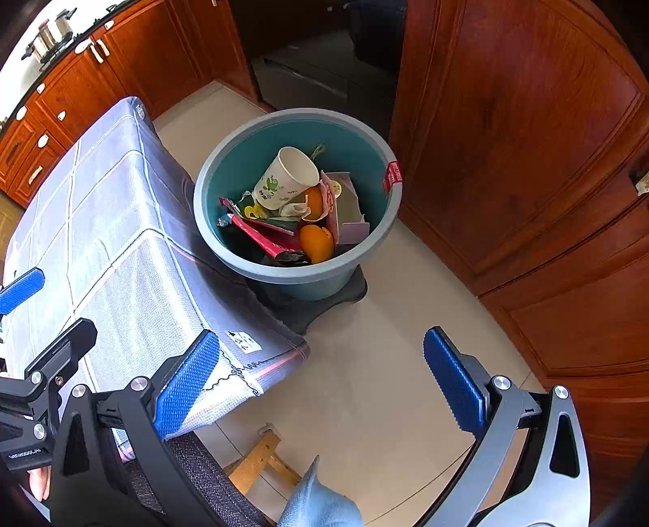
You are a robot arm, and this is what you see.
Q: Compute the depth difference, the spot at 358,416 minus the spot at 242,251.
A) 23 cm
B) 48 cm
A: A
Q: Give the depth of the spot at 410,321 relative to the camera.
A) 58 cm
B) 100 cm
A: A
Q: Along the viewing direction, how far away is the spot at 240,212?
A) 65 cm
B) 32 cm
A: B
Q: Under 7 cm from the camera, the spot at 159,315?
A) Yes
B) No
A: B
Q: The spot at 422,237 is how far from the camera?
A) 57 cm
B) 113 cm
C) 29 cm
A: A
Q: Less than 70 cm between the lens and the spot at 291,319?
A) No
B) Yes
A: B
